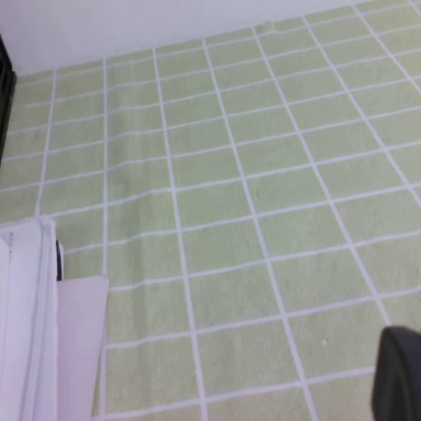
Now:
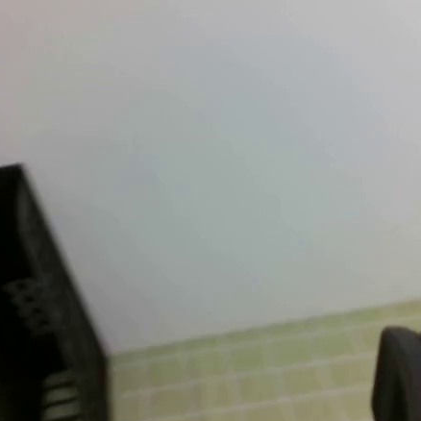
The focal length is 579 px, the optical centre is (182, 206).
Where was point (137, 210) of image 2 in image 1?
out of view
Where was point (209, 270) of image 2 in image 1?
out of view
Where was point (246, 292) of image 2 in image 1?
out of view
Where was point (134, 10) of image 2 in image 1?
out of view
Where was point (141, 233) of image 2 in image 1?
out of view
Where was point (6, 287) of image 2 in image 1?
out of view
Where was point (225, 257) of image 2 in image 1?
out of view
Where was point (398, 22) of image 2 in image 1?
out of view
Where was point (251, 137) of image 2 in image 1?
out of view
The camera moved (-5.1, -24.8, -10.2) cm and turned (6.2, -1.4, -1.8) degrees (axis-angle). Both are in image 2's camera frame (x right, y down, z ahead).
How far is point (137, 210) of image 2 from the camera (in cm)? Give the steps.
Same point in image 1: out of view, so can't triangulate
Depth by eye ≈ 53.4 cm
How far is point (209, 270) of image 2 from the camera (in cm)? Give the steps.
Same point in image 1: out of view, so can't triangulate
Depth by eye ≈ 58.9 cm
